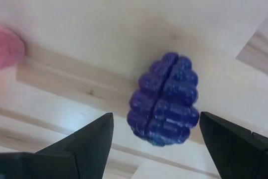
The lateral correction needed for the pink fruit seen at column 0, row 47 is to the left.
